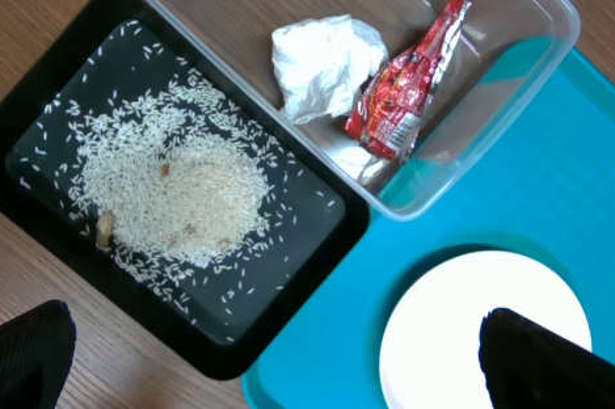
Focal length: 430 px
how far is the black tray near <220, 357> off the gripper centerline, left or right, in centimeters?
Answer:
left: 5
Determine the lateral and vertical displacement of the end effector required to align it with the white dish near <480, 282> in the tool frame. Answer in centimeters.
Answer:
right: 18, down: 18
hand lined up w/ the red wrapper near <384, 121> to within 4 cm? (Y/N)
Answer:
N.
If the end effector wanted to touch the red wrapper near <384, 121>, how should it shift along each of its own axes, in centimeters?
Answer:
right: 8, down: 4, forward: 25
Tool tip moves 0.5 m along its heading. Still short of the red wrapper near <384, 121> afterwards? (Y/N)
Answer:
N.
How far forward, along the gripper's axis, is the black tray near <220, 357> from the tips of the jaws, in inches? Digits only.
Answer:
7
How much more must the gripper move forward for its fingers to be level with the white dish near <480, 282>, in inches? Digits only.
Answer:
9
